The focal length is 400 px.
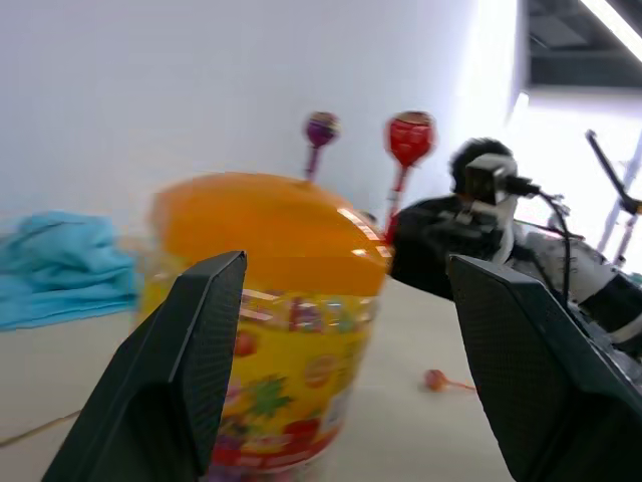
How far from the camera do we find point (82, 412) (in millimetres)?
58

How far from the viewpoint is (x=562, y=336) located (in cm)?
6.2

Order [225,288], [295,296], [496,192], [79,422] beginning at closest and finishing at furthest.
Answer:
[79,422] → [225,288] → [295,296] → [496,192]

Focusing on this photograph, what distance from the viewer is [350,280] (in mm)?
183

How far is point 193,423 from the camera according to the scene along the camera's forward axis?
2.49 inches

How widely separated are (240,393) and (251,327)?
34 mm

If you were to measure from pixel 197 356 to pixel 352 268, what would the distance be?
0.123m

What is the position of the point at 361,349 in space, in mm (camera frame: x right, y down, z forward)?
(22, 57, 210)

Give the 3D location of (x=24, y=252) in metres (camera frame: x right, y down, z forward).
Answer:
(-0.362, 0.012, 0.478)

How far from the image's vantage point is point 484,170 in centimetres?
36.1

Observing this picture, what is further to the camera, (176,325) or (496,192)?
(496,192)

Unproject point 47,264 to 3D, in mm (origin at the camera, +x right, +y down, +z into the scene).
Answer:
(-336, 27, 481)

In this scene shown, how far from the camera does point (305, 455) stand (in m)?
0.211

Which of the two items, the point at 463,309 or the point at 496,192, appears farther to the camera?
the point at 496,192

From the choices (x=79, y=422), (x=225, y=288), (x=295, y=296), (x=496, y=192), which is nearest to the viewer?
(x=79, y=422)

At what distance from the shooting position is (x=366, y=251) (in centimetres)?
18.9

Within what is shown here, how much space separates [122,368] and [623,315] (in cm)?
46.1

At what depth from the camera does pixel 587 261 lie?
39.9cm

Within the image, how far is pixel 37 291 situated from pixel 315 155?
1.210ft

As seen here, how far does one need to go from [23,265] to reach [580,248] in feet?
2.075

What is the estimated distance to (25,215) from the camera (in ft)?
1.776

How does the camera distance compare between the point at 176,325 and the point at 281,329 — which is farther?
the point at 281,329

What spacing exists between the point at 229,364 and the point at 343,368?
12.7 centimetres
